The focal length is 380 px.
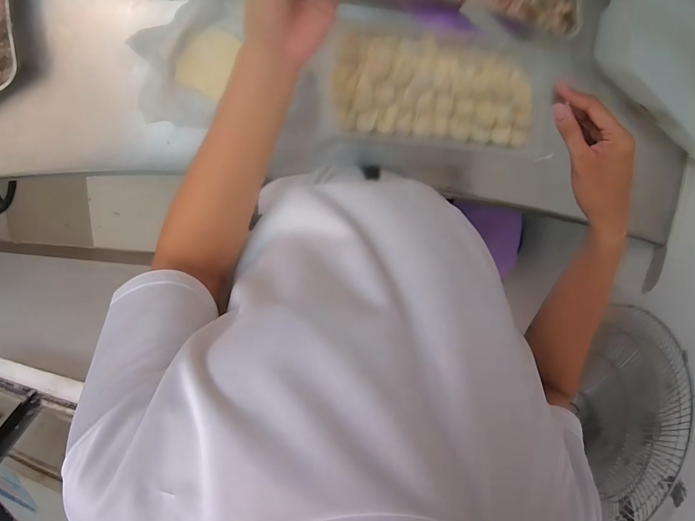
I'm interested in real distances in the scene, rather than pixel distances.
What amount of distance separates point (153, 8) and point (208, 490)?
618 millimetres

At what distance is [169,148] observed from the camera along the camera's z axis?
546 mm

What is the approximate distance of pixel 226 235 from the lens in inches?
13.97

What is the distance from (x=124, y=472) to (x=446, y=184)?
558mm

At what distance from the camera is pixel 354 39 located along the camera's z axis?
1.507 feet

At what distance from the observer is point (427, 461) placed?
17.3cm

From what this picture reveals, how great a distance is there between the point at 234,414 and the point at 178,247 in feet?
0.724

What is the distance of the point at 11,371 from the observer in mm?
699

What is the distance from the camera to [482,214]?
1091mm

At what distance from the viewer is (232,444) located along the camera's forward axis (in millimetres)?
164

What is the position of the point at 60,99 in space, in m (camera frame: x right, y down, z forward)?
(-0.483, -0.300, 0.481)

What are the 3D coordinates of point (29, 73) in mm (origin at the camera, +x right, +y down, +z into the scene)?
(-548, -362, 444)

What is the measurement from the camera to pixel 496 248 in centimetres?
114.8

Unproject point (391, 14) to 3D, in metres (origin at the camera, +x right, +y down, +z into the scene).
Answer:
(0.080, -0.344, 0.454)

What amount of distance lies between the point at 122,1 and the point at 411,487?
2.292ft

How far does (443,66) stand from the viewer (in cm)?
46.8
